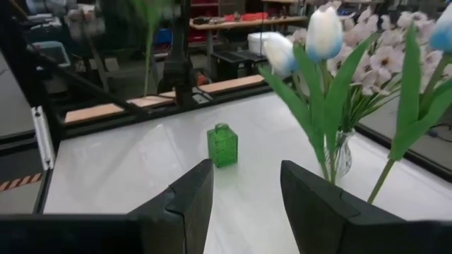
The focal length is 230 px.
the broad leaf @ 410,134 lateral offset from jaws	right: 14 centimetres
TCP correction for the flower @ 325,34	right: 8 centimetres, up: 6 centimetres
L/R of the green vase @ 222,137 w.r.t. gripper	left
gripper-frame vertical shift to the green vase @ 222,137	down: 13 centimetres
